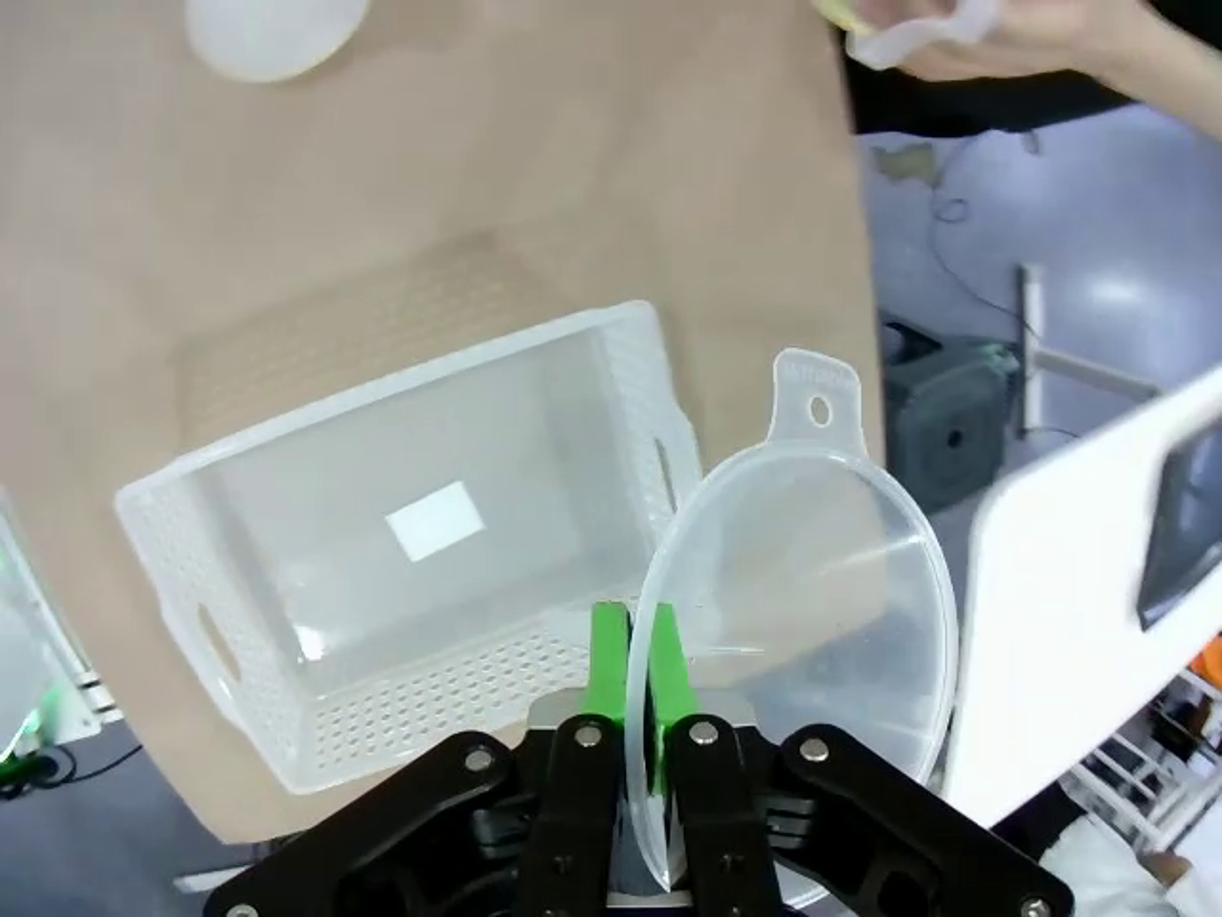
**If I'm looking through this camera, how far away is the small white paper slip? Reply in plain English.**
Estimated at 41.1 cm.

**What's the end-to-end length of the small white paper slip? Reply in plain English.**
Roughly 5.3 cm.

